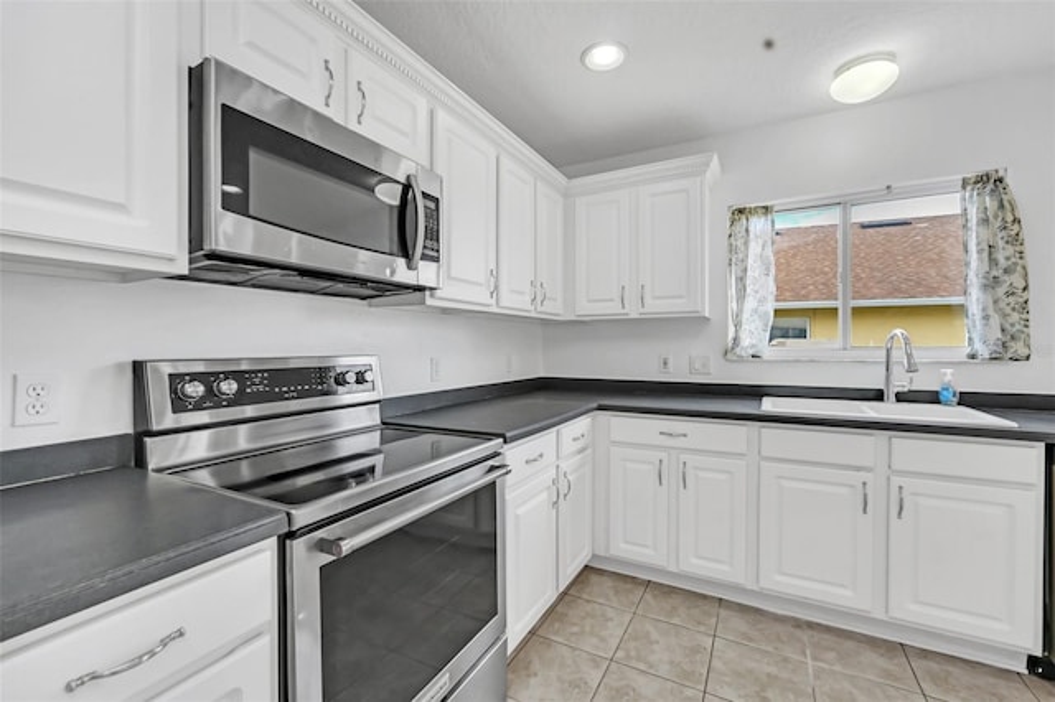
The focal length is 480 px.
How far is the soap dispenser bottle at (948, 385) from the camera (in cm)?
220.5
